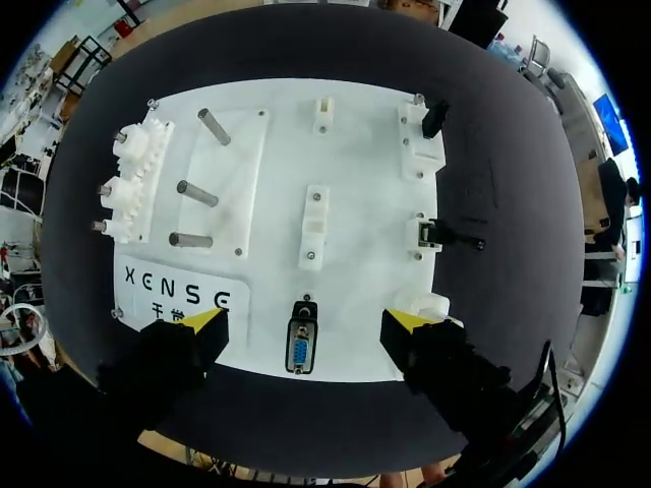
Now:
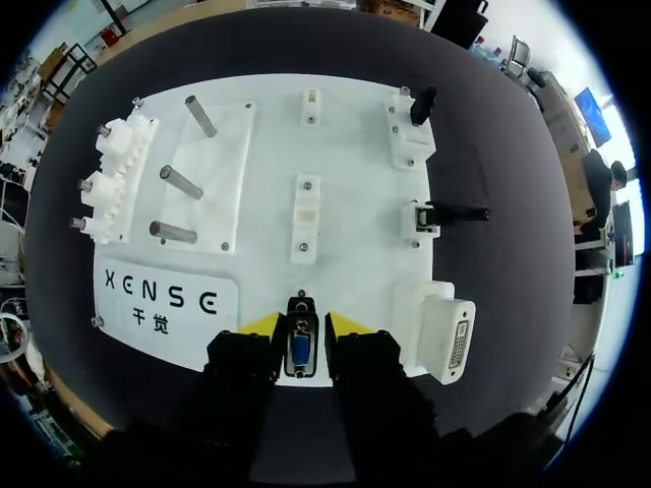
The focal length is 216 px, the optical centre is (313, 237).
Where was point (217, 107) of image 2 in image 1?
[231, 113]
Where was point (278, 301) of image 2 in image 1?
[286, 302]
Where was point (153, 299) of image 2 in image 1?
[171, 295]
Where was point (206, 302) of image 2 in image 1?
[221, 300]
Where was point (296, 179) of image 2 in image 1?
[306, 189]
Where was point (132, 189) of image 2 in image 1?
[150, 192]
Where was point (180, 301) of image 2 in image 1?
[196, 298]
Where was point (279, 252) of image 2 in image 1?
[288, 258]
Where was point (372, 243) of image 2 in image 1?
[376, 253]
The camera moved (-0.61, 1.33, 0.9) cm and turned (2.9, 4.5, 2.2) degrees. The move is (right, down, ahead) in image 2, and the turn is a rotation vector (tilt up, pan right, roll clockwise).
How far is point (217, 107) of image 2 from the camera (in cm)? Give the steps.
Match in image 1: (231, 113)
Lens distortion: too large to triangulate
Depth by eye ≈ 14.1 cm
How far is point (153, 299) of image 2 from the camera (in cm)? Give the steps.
Match in image 1: (171, 295)
Lens distortion: too large to triangulate
Depth by eye ≈ 12.4 cm
